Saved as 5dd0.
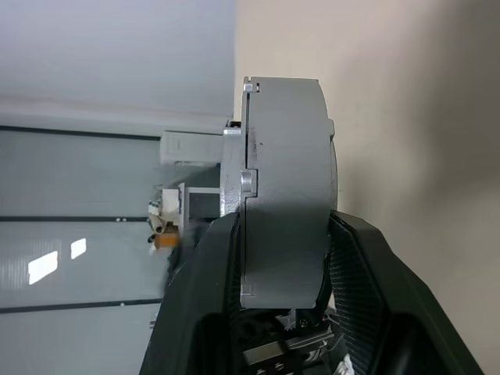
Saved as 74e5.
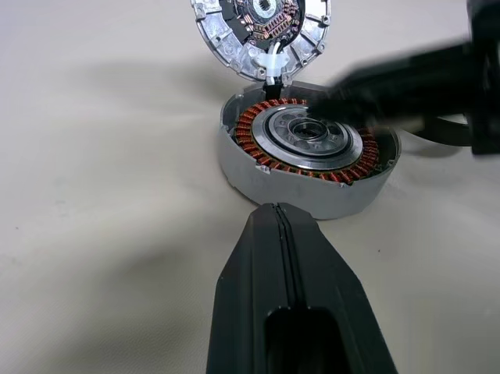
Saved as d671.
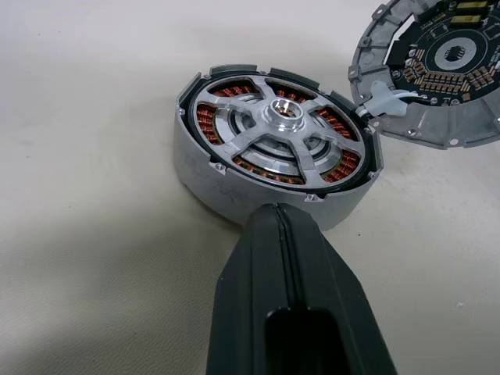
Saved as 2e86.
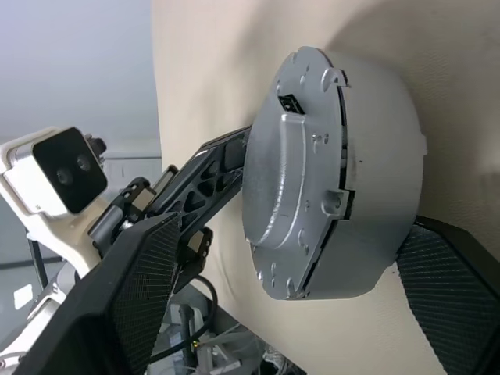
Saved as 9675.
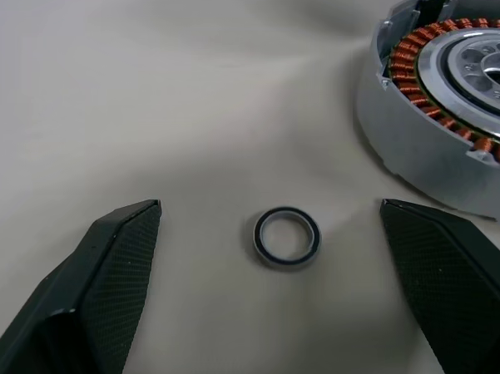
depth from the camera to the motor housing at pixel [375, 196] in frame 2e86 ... 0.075 m
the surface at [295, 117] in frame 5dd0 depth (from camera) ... 0.099 m
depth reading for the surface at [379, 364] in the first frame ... 0.064 m
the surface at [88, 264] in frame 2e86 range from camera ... 0.155 m
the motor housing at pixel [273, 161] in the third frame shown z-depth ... 0.122 m
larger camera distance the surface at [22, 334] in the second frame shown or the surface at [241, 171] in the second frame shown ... the surface at [241, 171] in the second frame shown
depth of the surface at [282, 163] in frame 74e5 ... 0.148 m
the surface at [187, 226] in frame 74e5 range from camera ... 0.141 m
